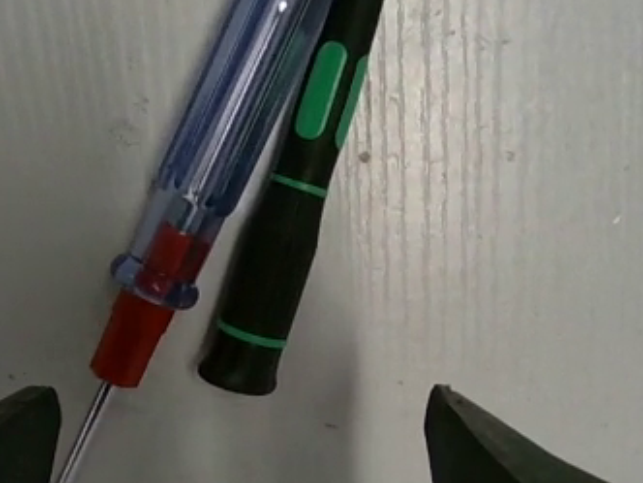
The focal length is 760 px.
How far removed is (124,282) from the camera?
0.525 feet

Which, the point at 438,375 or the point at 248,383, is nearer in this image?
the point at 248,383

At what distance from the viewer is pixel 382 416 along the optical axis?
0.189m

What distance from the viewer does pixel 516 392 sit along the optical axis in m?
0.193

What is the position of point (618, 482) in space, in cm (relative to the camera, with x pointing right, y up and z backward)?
(7.9, -6.4, -20.1)

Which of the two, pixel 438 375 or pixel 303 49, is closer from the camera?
pixel 303 49

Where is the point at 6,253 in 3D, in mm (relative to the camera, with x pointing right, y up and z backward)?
(-73, -3, -172)

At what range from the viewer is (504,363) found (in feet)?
0.628

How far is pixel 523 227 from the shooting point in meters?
0.187

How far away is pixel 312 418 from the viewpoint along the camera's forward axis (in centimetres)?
18.7

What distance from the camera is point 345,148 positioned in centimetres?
17.8

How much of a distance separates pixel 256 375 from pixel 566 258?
0.081m

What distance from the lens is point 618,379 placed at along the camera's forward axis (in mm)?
196

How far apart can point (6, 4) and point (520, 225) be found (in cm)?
12.6

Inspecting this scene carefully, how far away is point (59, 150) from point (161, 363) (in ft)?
0.180

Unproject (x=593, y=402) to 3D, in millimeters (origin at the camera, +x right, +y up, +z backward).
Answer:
(70, -42, -196)

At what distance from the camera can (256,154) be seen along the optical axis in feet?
0.544

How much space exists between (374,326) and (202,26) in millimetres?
80

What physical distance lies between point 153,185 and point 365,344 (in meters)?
0.063

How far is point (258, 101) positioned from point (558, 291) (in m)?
0.087
